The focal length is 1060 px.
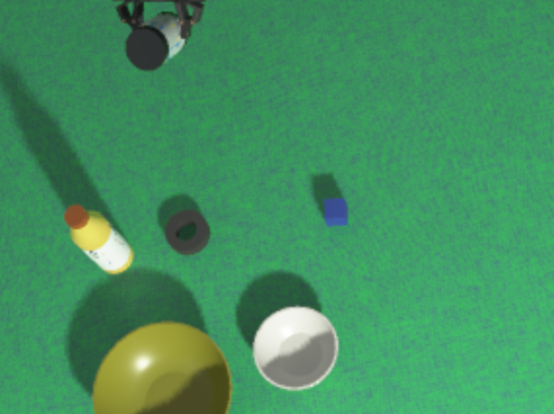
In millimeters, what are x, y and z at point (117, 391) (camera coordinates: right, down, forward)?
(-217, 251, 1420)

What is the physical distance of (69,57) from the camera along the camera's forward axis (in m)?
1.673

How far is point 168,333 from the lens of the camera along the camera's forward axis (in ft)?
4.659

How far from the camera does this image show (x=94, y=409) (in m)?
1.380

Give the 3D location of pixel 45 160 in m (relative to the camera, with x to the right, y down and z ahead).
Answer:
(-0.354, -0.072, 1.610)

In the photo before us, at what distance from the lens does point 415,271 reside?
143.1 centimetres

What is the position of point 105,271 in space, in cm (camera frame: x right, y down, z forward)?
(-24.7, 9.2, 151.5)

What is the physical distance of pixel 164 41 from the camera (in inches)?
54.65

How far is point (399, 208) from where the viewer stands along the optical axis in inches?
57.83

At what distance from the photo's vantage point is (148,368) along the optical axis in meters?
1.440

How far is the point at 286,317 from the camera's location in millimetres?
1416

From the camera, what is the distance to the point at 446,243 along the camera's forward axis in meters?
1.437
